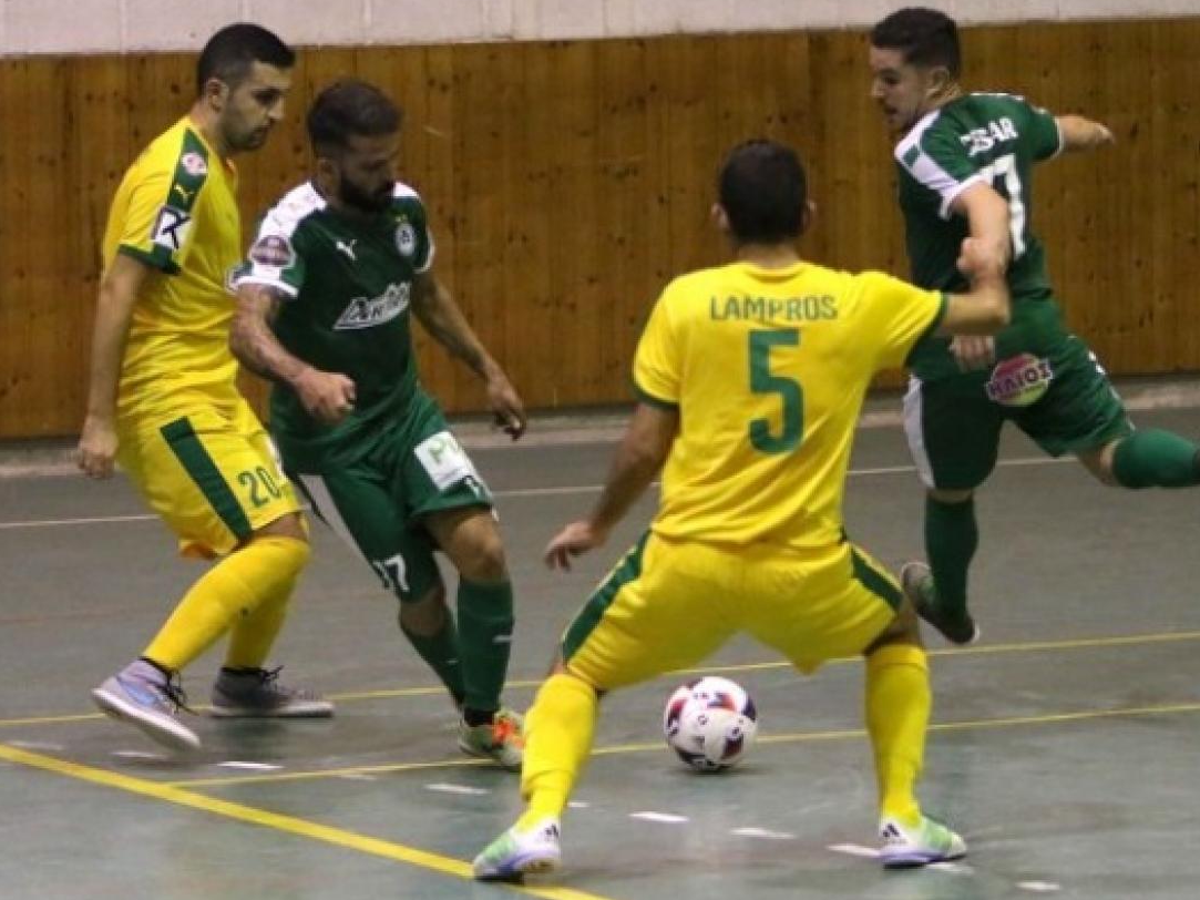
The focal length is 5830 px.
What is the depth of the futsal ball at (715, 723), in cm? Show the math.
Endpoints: (709, 675), (709, 771)
Actual size ≈ 25.7 cm
Size in pixels = 771 − 675 = 96 px
Depth = focal length × actual size / size in pixels = 5830 × 25.7 / 96 = 1560.7 cm
